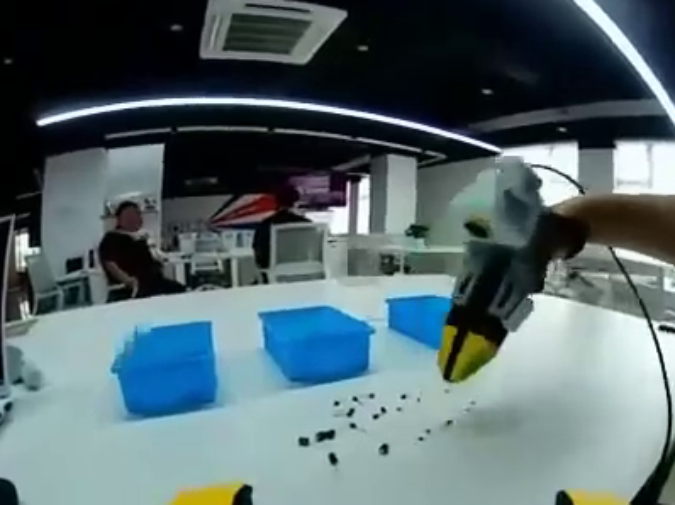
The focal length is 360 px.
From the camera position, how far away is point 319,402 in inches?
13.62

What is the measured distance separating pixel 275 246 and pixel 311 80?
6.250 ft

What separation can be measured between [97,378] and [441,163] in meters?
6.013

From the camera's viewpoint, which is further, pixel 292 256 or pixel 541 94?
pixel 541 94

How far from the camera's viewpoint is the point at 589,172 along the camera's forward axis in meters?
4.023

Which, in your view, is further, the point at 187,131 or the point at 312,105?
the point at 187,131

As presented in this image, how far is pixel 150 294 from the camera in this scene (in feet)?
7.768

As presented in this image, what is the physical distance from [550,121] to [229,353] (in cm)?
448.3

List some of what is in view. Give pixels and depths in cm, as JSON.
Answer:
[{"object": "small dark resistors", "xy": [375, 417], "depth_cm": 31.2}]

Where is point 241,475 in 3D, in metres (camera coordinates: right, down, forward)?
(-0.079, 0.161, 0.224)

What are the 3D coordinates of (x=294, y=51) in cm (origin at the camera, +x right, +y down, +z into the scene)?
(-40.5, -166.2, 258.4)

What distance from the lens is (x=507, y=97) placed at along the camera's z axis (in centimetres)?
345.3

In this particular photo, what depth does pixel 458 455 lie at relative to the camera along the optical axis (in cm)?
24.0

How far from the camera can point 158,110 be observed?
153.50 inches

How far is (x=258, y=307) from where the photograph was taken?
0.840 metres

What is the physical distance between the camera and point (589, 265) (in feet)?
12.319

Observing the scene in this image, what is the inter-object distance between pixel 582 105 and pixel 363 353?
4.305 m

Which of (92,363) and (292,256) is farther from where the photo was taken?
(292,256)
